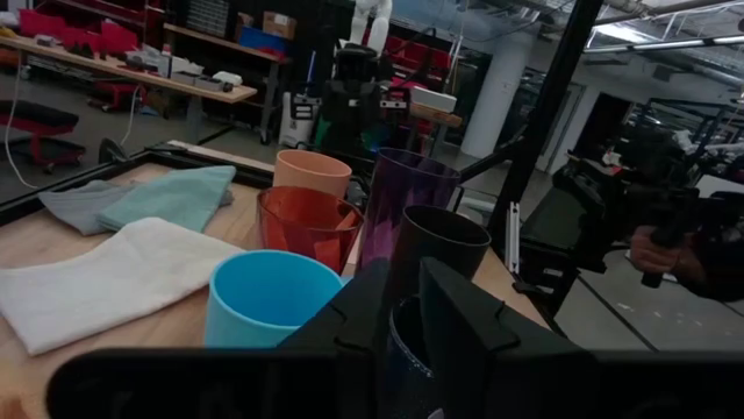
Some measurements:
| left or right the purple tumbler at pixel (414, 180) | Right |
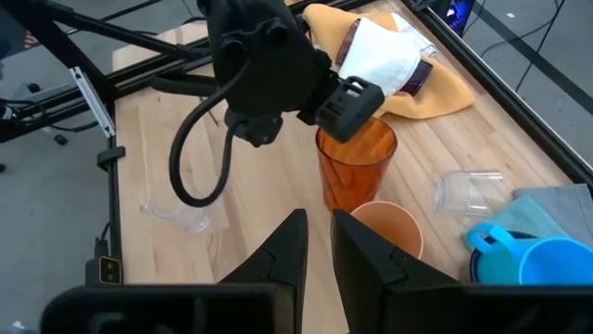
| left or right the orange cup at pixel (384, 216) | Right |
